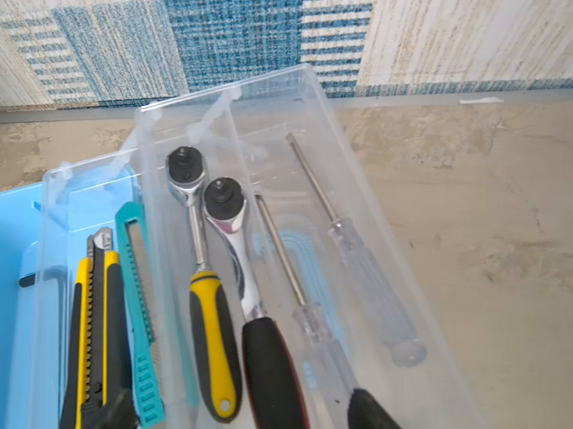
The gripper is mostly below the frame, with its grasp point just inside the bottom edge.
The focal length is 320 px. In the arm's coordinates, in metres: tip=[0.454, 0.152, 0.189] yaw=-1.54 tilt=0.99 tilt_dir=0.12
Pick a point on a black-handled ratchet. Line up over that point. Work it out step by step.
Black-handled ratchet: pixel (275, 393)
Going straight down, the gripper lands at: (253, 416)
Offset right in the picture ~ 0.010 m
Offset up in the picture ~ 0.008 m
Picture right, in the arm's axes = (cos(yaw), sin(yaw)) = (cos(-1.54), sin(-1.54)) = (0.031, -1.000)
Picture up, in the arm's axes = (-sin(yaw), cos(yaw)) = (1.000, 0.031)
Move = offset right * picture right + offset up * picture up = 0.010 * (0.031, -1.000) + 0.008 * (1.000, 0.031) = (0.008, -0.010) m
Target = tip + move = (0.454, 0.152) + (0.008, -0.010) = (0.462, 0.142) m
Distance to move = sqrt(0.008**2 + (-0.010)**2) = 0.013 m
Lined up before moving (within 0.02 m)? 0.013 < 0.02, so yes
